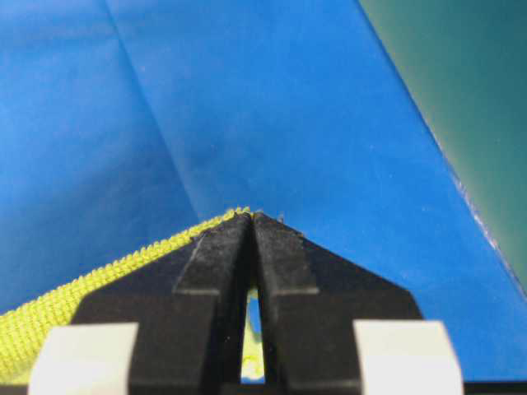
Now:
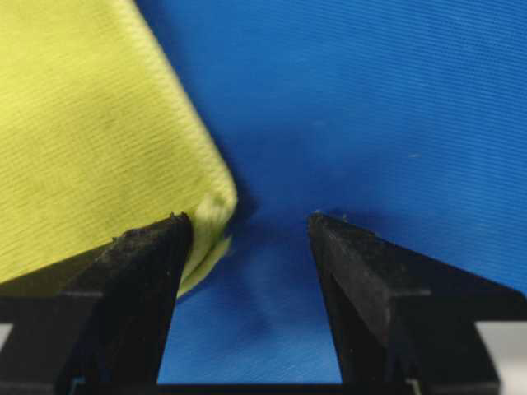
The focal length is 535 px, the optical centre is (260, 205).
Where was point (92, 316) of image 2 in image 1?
on the gripper
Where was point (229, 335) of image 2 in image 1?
out of view
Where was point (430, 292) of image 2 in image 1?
on the gripper
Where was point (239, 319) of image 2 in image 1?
out of view
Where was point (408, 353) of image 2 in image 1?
on the gripper
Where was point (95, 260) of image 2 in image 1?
on the gripper
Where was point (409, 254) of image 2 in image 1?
on the gripper
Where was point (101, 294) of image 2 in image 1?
on the gripper
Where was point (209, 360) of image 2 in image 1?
out of view
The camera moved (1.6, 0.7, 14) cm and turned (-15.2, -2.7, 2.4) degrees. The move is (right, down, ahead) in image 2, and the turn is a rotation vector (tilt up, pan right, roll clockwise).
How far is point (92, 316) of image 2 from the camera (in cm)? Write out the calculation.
Match in image 1: it moves with the camera, so can't triangulate
Estimated depth ≈ 8.2 cm
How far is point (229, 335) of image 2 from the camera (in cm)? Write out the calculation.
Match in image 1: out of view, so can't triangulate
Estimated depth ≈ 16.7 cm
